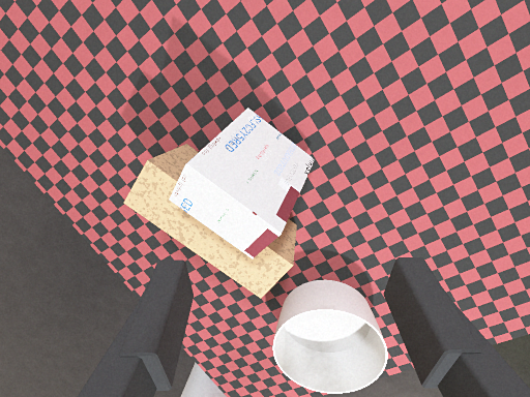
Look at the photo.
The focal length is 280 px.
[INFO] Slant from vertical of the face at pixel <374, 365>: 4°
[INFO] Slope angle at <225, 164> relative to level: 68°
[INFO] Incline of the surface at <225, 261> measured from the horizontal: 0°
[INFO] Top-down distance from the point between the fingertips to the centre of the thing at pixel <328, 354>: 17.3 cm
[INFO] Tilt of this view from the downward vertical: 22°
